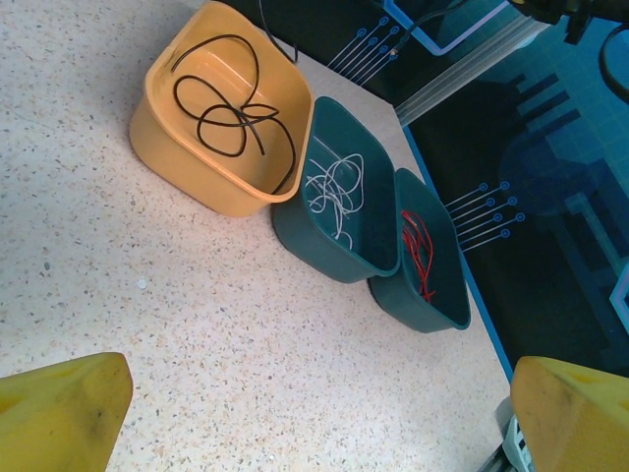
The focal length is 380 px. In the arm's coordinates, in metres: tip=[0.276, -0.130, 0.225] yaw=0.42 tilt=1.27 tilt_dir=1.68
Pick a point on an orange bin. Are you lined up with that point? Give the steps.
Orange bin: at (187, 167)
Where the gripper would land if it went straight down: (56, 461)
Error right in the picture ≈ 0.005 m
Error up in the picture ≈ 0.212 m
Picture right, in the arm's axes = (cos(yaw), sin(yaw)) = (cos(0.42), sin(0.42)) = (0.913, 0.408)
Picture up, in the arm's axes = (-sin(yaw), cos(yaw)) = (-0.408, 0.913)
Move = error right × picture right + error up × picture up = 0.005 × (0.913, 0.408) + 0.212 × (-0.408, 0.913) = (-0.082, 0.196) m
Target = tip + move = (0.276, -0.130) + (-0.082, 0.196) = (0.194, 0.066) m
Length of the move = √((-0.082)² + 0.196²) = 0.212 m
Lined up (within 0.02 m)? 0.212 ≥ 0.02, so no
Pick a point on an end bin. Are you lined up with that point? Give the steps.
End bin: at (413, 305)
Where the gripper would land if it went straight down: (56, 461)
Error right in the picture ≈ 0.314 m
Error up in the picture ≈ 0.196 m
Picture right, in the arm's axes = (cos(yaw), sin(yaw)) = (cos(0.42), sin(0.42)) = (0.913, 0.408)
Picture up, in the arm's axes = (-sin(yaw), cos(yaw)) = (-0.408, 0.913)
Move = error right × picture right + error up × picture up = 0.314 × (0.913, 0.408) + 0.196 × (-0.408, 0.913) = (0.207, 0.307) m
Target = tip + move = (0.276, -0.130) + (0.207, 0.307) = (0.483, 0.177) m
Length of the move = √(0.207² + 0.307²) = 0.370 m
Lined up (within 0.02 m)? 0.370 ≥ 0.02, so no
